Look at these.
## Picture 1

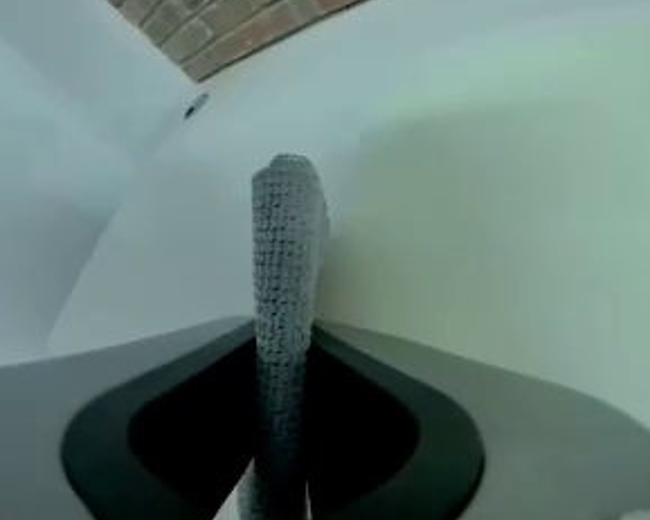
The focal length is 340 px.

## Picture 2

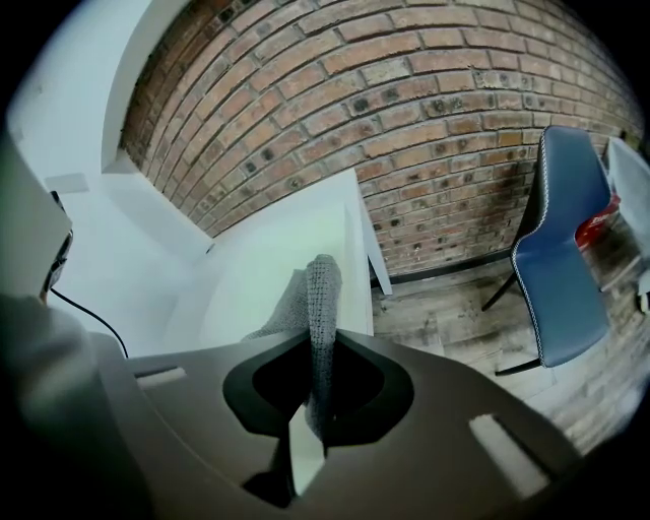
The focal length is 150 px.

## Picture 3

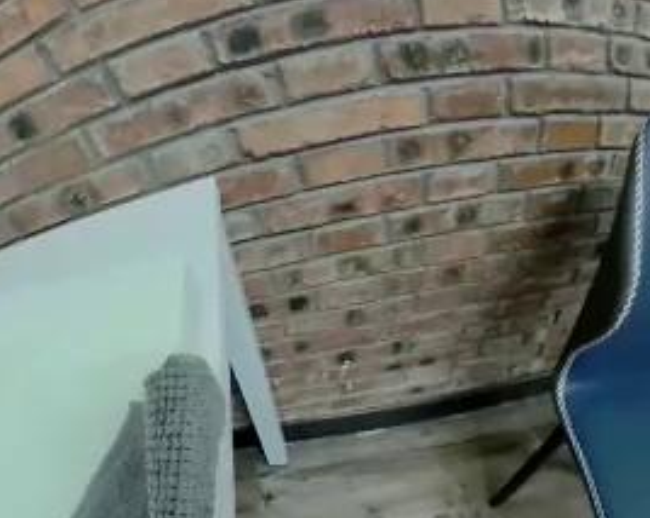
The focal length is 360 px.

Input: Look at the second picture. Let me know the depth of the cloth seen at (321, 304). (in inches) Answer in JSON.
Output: {"value_in": 3.6}
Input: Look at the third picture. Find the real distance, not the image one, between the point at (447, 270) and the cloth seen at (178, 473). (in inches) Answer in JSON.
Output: {"value_in": 25.9}
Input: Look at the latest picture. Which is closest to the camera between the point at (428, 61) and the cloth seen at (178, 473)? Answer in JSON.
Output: {"value": "cloth seen at (178, 473)"}
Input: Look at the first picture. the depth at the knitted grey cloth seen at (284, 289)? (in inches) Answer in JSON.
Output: {"value_in": 3.4}
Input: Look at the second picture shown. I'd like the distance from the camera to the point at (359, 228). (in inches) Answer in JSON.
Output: {"value_in": 10.1}
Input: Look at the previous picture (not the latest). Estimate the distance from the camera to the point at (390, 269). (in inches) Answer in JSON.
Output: {"value_in": 32.7}
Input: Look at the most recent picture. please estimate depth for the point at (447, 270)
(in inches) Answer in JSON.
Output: {"value_in": 26.8}
